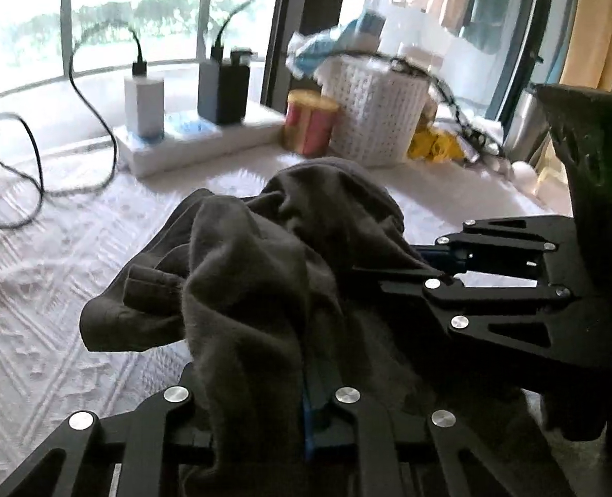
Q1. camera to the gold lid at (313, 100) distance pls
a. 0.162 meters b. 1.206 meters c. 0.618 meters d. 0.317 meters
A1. d. 0.317 meters

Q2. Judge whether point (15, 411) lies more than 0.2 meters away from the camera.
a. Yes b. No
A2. b. No

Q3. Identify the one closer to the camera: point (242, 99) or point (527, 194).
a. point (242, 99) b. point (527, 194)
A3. a. point (242, 99)

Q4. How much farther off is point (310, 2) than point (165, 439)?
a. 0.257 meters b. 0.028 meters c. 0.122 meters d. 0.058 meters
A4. a. 0.257 meters

